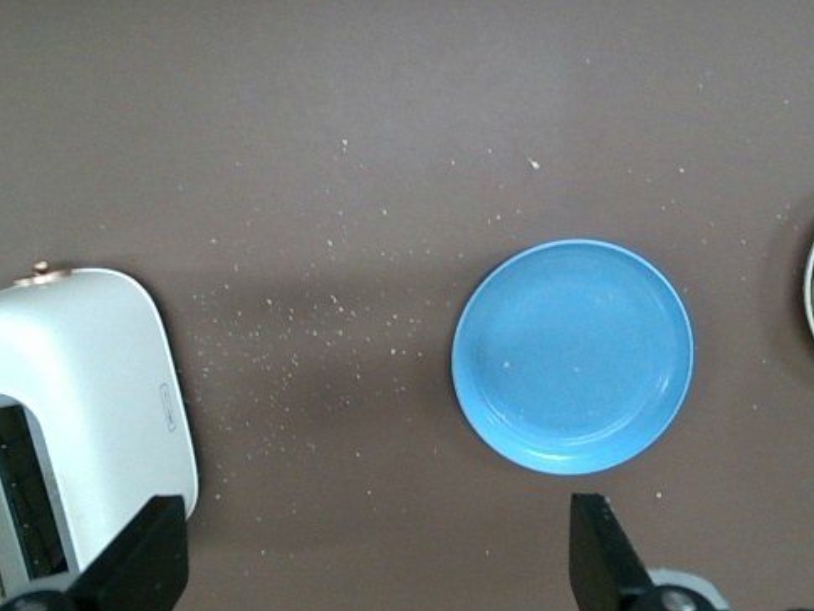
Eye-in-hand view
**Question:** Where is the toaster at (49, 373) left-right relative to the gripper fingers, and how far? Roughly is fine. Use a full sentence.
**Answer:** Measured sideways from the fingers, the position of the toaster at (49, 373) is 21 centimeters left.

**Question:** In this picture, how far from the camera is the toaster at (49, 373)? Roughly is fine. Use a full sentence.
**Answer:** The range from the camera to the toaster at (49, 373) is 38 centimeters.

